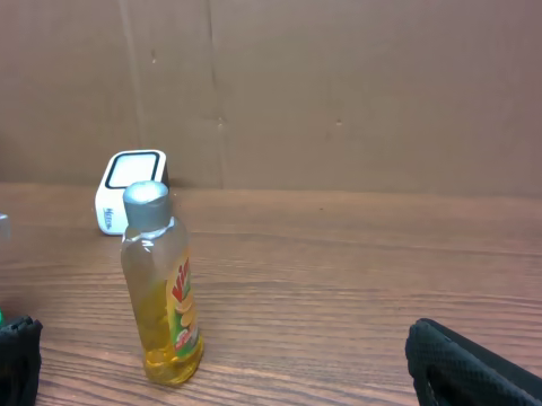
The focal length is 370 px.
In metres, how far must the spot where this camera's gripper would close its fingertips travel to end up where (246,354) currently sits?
0.244

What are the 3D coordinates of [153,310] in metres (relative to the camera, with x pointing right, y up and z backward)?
(-0.085, -0.078, -0.256)

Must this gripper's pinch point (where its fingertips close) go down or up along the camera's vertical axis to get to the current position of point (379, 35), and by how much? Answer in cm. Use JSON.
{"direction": "up", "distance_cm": 26.7}

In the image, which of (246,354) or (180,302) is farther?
(246,354)

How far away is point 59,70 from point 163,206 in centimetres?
52.1

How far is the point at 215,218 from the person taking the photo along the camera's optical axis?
0.548m

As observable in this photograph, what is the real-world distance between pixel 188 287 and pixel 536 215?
502 millimetres

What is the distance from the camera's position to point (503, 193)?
23.36 inches

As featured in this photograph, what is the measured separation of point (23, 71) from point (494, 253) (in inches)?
30.66

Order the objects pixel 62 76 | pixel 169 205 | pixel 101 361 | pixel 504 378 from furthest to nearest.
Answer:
pixel 62 76 → pixel 101 361 → pixel 169 205 → pixel 504 378

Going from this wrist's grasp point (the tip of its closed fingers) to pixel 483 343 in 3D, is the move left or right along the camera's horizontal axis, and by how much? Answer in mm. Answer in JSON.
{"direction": "right", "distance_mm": 192}

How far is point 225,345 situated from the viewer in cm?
32.6

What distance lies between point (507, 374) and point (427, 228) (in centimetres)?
47.2

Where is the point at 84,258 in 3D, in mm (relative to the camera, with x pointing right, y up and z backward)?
(-241, -72, -449)

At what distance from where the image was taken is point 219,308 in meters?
0.370

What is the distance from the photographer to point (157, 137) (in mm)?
626

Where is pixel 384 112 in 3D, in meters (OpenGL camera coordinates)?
(0.167, 0.136, -0.564)

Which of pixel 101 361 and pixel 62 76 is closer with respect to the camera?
pixel 101 361

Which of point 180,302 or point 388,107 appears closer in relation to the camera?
point 180,302

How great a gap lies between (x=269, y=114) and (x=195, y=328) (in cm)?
38.6

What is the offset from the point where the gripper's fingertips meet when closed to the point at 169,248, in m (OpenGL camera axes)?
(-0.060, 0.003, -0.155)

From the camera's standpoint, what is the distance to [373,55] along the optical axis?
534mm

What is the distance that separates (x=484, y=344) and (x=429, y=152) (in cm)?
32.3

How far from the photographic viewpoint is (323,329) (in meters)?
0.345

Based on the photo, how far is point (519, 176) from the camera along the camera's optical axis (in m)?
0.580

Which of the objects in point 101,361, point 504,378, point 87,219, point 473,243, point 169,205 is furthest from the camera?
point 87,219

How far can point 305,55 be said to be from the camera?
0.544 m
